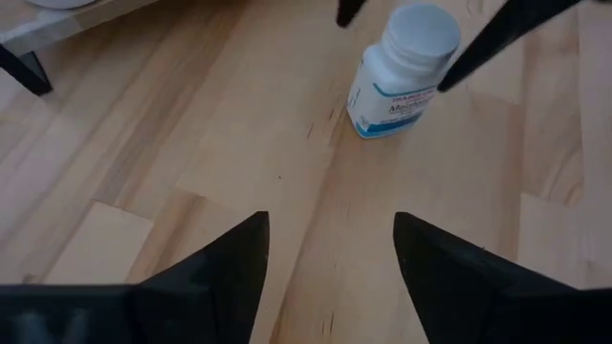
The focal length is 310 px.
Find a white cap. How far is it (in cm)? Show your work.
Position in the image: (422, 36)
Edge pixels: (389, 19), (453, 52)
Apparent size = √((453 - 389)² + (52 - 19)²) = 72 px
Physical size ≈ 3.7 cm
Distance from the camera = focal length × physical size / apparent size = 310 × 3.7 / 72 = 15.9 cm
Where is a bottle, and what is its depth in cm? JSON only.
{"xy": [400, 72], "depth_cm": 16.8}
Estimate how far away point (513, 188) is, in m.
0.223
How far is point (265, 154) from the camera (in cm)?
21.7
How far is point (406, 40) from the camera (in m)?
0.158
